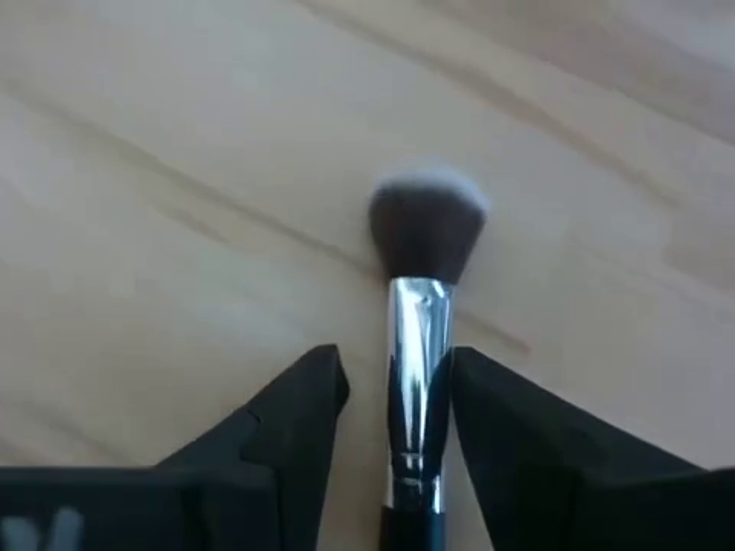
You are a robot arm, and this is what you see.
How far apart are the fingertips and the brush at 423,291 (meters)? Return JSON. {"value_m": 0.019}
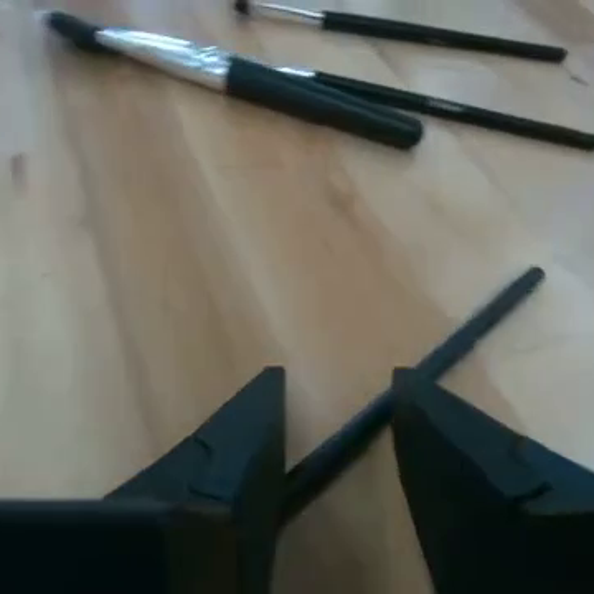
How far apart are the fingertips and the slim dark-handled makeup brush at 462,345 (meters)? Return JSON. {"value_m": 0.029}
